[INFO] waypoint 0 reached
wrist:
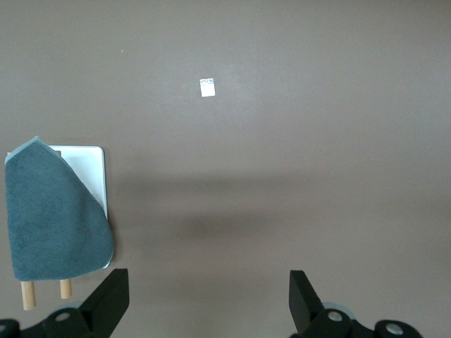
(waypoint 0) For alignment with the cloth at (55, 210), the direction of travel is left.
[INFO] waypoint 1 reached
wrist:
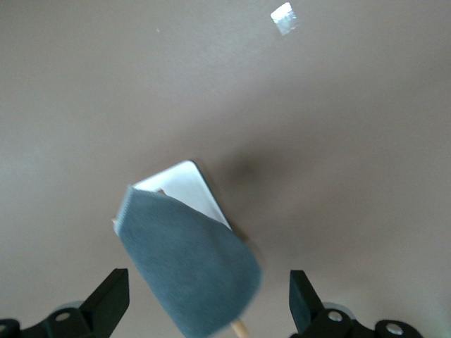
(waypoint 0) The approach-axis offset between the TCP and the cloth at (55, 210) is 24.5 cm.
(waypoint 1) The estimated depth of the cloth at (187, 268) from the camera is 32.3 cm.
